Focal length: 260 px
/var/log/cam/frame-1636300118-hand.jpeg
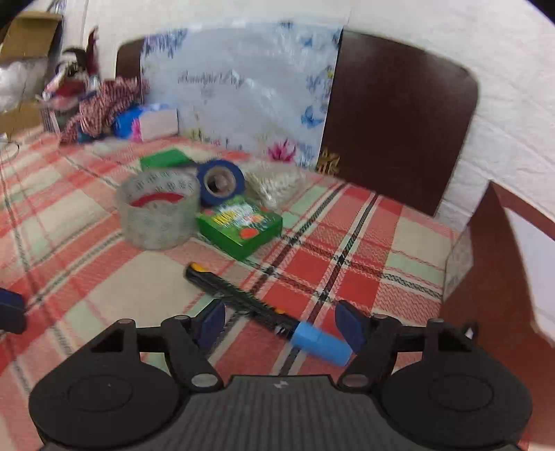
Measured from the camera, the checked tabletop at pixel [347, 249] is twenty-five centimetres away.
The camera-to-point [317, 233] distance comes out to twenty-seven centimetres.
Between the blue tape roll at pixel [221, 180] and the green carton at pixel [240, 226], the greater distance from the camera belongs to the blue tape roll.
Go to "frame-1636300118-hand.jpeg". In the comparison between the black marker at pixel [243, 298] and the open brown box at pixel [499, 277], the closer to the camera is the open brown box.
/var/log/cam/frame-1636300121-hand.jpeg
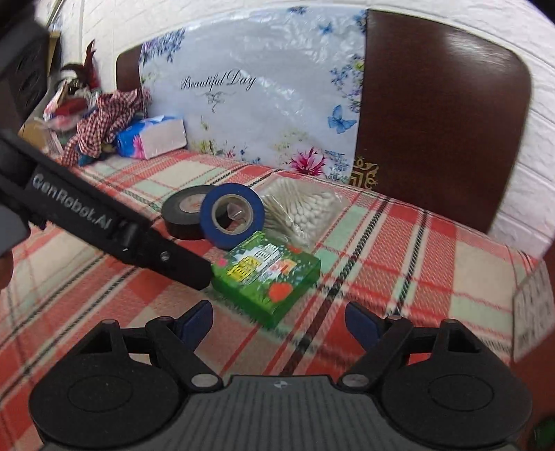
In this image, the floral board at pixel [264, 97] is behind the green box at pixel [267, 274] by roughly fifteen centimetres.
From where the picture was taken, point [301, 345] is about fifteen centimetres away.
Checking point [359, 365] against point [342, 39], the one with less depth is point [359, 365].
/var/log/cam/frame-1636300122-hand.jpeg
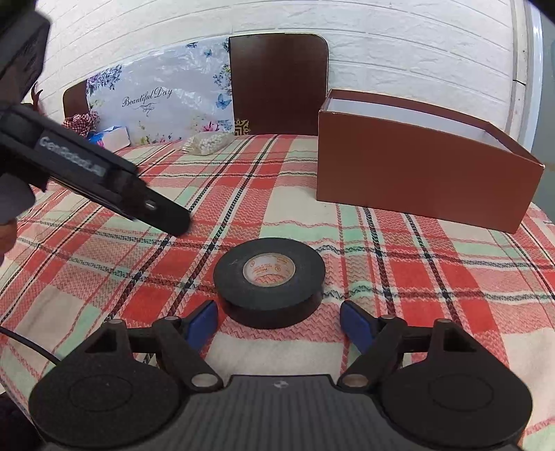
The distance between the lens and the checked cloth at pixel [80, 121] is fifty centimetres.
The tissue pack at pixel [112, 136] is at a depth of fifty-three centimetres.
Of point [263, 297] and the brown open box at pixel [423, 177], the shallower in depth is point [263, 297].
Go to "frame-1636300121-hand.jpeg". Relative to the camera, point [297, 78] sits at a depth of twenty-nine centimetres.
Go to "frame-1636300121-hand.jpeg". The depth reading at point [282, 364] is fourteen centimetres.
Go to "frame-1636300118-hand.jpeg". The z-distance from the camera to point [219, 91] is forty centimetres.
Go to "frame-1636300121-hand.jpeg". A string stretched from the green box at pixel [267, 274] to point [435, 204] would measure twenty-four centimetres.
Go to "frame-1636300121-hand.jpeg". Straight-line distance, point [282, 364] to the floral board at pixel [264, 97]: thirty-four centimetres.
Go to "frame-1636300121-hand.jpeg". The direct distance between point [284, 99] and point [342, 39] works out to twelve centimetres.
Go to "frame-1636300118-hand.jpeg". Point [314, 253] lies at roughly twenty-four centimetres from the camera.
